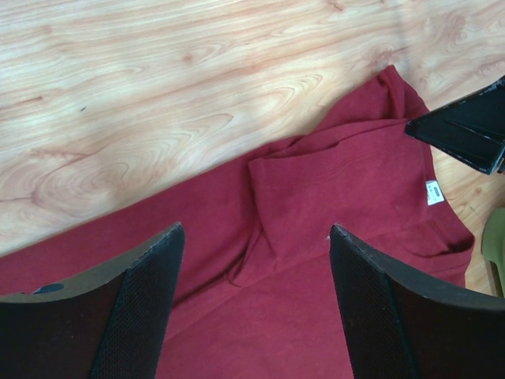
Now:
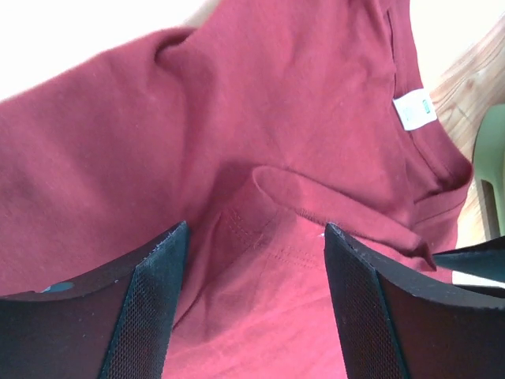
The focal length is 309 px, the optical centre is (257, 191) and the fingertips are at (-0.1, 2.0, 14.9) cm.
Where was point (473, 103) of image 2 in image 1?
[481, 203]
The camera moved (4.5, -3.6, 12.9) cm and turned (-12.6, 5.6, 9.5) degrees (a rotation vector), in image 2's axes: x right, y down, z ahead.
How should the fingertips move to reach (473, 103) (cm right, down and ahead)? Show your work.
Same point in image 1: (481, 203)
Lens distortion: small
Corrected for the turn = (481, 203) rotated by (12.6, -5.6, -9.5) degrees = (437, 102)
Parallax in x = 437 - 473 = -36 px
Pixels from centre = 437 - 257 = 180 px
Depth = (focal length * move right - pixels from centre * move ahead) / parallax = (309 * 4.5 - 180 * 12.9) / (-36) = (1390.5 - 2322) / (-36) = -931.5 / (-36) = 25.9 cm
Right of the camera ~ 18.4 cm
Down from the camera ~ -7.5 cm
Offset = (right, down, depth) - fingertips = (18.4, -7.5, 25.9) - (-0.1, 2.0, 14.9) = (18.5, -9.5, 11.0) cm
Would the fingertips close on that exact spot? no
